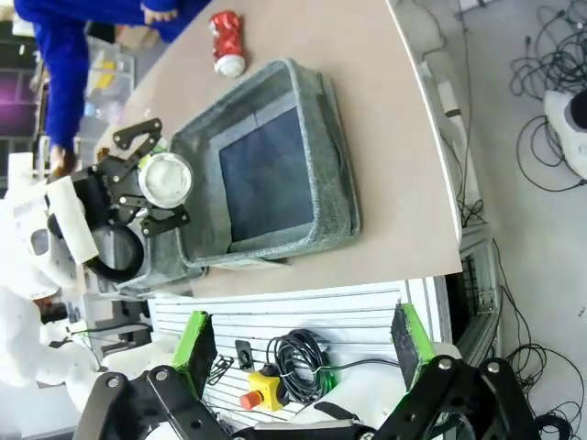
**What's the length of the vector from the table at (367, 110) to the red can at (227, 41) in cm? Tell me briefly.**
28.9 cm

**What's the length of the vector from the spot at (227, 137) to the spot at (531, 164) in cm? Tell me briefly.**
108.0 cm

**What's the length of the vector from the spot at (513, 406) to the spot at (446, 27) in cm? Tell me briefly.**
149.8 cm

